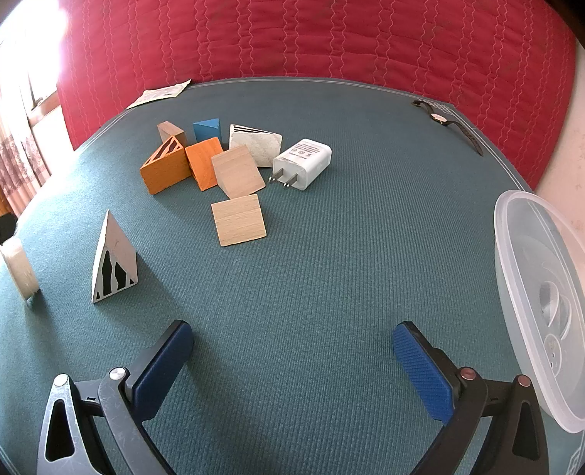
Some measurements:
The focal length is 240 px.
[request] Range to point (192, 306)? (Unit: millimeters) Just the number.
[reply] 120
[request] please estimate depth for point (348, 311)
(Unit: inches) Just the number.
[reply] 4.7
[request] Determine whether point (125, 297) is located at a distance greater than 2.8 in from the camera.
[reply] Yes
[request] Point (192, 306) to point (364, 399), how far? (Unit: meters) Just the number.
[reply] 0.102
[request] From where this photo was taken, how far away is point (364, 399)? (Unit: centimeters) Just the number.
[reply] 8.9
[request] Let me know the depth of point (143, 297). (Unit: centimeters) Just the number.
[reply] 12.2
